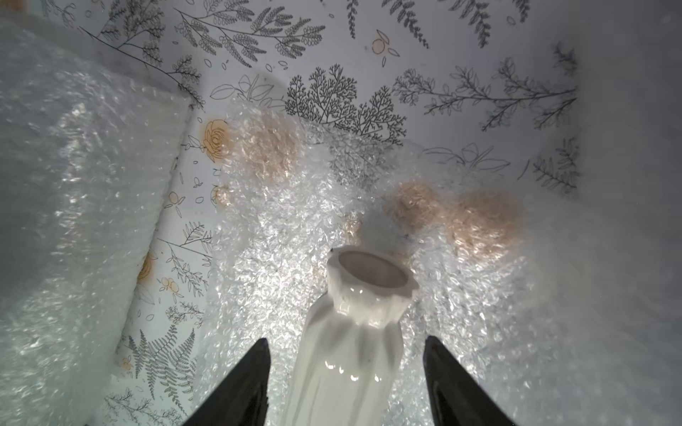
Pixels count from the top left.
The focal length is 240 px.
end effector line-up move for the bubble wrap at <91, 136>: left 0.137 meters, then up 0.066 meters
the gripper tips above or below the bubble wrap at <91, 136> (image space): below
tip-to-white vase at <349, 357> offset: right 0.002 meters, then down 0.020 meters, then forward 0.011 meters
